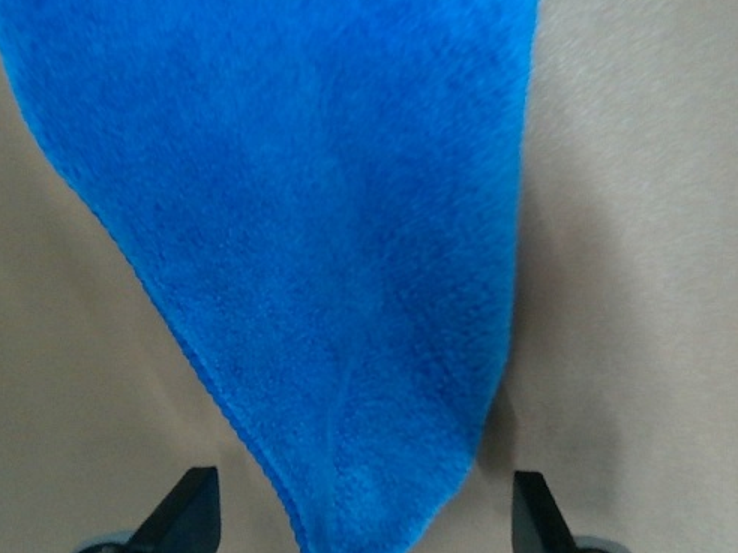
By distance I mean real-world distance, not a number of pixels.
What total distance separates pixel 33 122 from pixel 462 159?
0.360ft

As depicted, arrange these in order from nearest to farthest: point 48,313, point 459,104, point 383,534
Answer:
point 459,104
point 383,534
point 48,313

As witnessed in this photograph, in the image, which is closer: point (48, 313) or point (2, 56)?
point (2, 56)

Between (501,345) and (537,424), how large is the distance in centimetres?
2.7

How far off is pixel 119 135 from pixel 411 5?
0.264 ft

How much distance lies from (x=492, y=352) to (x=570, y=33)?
0.255 ft

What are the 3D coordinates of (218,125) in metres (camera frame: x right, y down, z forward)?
(-0.038, -0.038, 0.149)

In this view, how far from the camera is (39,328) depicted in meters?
0.175

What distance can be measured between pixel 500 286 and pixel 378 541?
0.249 feet

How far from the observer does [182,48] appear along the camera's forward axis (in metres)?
0.147

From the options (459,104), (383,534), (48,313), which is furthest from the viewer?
(48,313)

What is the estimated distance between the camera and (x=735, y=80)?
0.126 metres

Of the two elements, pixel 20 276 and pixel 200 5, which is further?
pixel 20 276

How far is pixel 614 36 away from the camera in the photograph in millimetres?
130

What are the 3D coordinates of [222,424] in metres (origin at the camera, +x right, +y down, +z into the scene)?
(-0.042, 0.043, 0.169)

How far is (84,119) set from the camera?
0.152 meters

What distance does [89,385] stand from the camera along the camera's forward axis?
0.576ft

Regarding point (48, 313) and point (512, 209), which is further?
point (48, 313)

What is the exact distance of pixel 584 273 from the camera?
0.141 metres

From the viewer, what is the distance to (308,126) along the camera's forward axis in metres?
0.143

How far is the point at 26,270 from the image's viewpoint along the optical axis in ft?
0.566

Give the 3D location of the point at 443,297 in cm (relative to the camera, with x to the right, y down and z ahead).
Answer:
(1.8, 0.5, 14.1)

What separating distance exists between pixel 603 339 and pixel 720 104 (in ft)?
0.202
